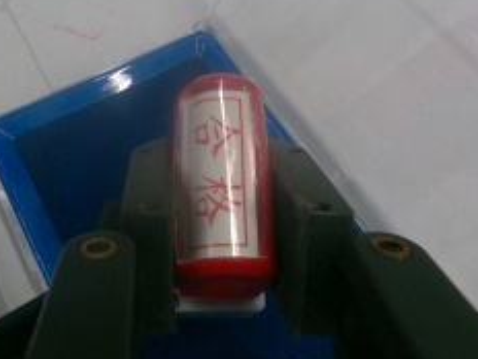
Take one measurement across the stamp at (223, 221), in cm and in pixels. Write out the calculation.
Actual span ≈ 4.7 cm
Opposite edges: (218, 75), (226, 300)
Span in pixels = √((226 − 218)² + (300 − 75)²) = 225 px
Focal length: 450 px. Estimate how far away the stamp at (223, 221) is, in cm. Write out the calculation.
Depth = focal length × actual span / span in pixels = 450 × 4.7 / 225 = 9.4 cm
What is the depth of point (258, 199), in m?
0.09
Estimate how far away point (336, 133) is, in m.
0.16
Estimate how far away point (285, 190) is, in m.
0.08
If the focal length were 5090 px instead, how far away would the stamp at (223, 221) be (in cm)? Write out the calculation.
Depth = focal length × actual span / span in pixels = 5090 × 4.7 / 225 = 106.3 cm
